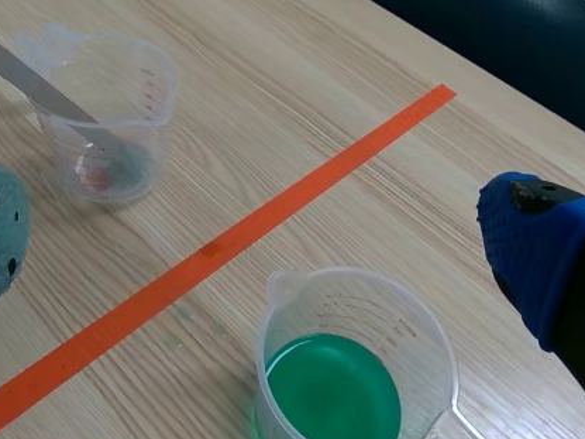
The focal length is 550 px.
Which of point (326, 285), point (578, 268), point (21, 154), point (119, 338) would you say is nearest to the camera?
point (578, 268)

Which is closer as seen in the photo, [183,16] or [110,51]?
[110,51]

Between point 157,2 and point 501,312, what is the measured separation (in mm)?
430

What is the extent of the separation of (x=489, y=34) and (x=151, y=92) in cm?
39.4

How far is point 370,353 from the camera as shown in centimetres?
31.2

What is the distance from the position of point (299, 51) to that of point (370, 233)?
22.0cm

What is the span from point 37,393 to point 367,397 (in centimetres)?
17.7

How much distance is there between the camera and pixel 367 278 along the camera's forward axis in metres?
0.276

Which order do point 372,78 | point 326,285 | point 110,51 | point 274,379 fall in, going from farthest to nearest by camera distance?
point 372,78, point 110,51, point 274,379, point 326,285

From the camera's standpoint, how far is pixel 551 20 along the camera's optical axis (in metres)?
0.555

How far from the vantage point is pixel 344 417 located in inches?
11.82

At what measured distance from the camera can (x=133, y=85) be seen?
38.7 cm

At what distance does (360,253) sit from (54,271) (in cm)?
20.2

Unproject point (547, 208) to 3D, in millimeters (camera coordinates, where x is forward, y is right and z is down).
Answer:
(92, 43, -2)

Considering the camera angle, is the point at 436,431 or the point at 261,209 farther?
the point at 261,209

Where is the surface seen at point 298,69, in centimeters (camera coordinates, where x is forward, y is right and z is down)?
(51.4, 0.5, -14.1)

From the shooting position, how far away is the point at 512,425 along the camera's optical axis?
1.103ft

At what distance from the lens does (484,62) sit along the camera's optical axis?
1.963ft

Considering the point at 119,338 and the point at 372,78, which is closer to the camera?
the point at 119,338

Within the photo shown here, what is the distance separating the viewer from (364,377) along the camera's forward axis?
0.310 meters

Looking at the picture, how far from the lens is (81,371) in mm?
314

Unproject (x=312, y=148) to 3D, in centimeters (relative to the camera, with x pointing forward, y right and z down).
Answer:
(45.2, 1.6, -5.8)

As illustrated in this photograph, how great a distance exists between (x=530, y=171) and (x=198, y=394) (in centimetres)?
33.9
